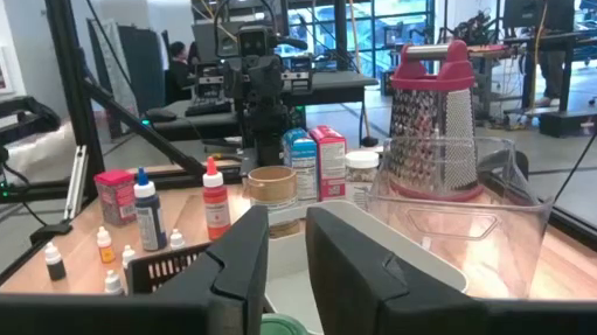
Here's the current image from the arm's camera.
1. How far does the blue bottle seen at (147, 200) lie from the point of view of this shot?
About 510 mm.
2. Say whether the arm needs to shift left or right to align with the red-capped dropper bottle seen at (215, 189).
Left.
3. Tell me whether the blue bottle seen at (147, 200) is left or right of the end effector.
Left.
4. how far till the fingertips are even with the red-capped dropper bottle seen at (215, 189)
About 377 mm.
